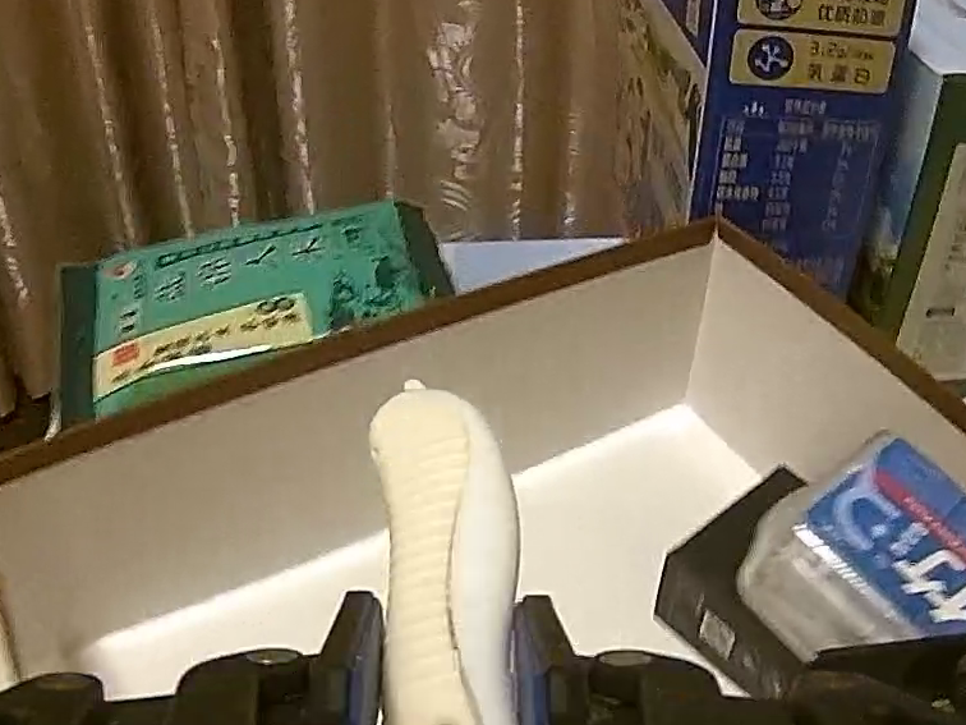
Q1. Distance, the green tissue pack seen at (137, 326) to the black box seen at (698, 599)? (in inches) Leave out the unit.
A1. 12.2

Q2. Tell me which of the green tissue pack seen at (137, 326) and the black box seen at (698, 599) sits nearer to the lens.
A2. black box

